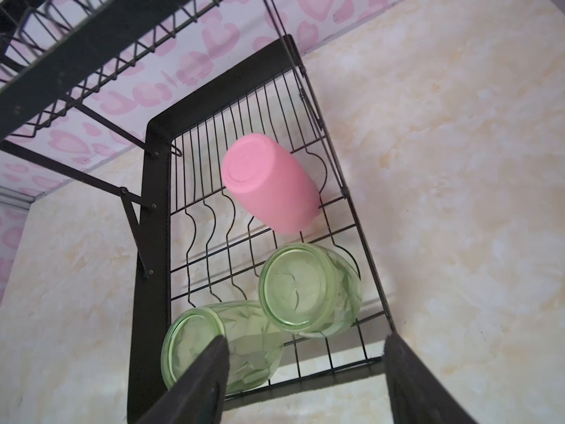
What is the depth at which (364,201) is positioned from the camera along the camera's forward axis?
0.290m

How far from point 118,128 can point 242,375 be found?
35.4cm

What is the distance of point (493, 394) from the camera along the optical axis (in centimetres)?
18.8

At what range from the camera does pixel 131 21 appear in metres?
0.132

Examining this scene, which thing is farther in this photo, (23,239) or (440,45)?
(23,239)

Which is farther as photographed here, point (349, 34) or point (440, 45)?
point (349, 34)

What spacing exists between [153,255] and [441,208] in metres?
0.377

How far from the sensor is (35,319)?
52.0 cm

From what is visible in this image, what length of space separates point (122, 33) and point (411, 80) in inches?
12.93

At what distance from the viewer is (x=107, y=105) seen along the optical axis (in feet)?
1.691

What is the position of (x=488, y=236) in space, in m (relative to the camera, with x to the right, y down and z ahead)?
(0.210, 0.023, 0.222)

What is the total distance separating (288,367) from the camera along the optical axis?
251 millimetres

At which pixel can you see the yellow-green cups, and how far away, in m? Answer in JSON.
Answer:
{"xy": [307, 290], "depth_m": 0.175}

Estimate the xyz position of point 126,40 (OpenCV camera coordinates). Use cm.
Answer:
(-8.5, -8.8, 13.9)

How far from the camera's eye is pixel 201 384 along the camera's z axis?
7.3cm

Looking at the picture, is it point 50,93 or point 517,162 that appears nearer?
point 50,93

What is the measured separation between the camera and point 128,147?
0.601m

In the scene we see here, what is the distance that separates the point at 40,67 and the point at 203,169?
0.280m
